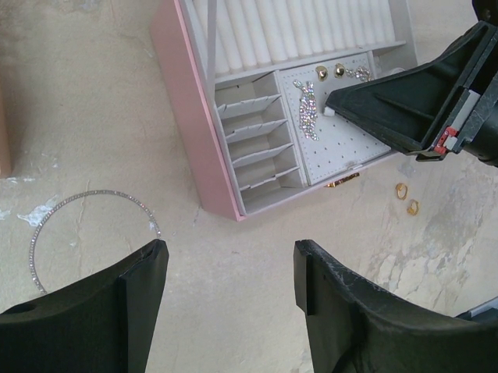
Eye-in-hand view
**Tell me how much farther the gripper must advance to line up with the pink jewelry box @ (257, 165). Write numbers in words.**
Twelve centimetres.

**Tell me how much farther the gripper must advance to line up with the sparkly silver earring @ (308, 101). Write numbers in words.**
Sixteen centimetres.

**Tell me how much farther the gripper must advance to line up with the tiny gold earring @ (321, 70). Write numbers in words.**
Nineteen centimetres.

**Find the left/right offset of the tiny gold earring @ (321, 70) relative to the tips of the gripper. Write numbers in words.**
Seven centimetres to the right.

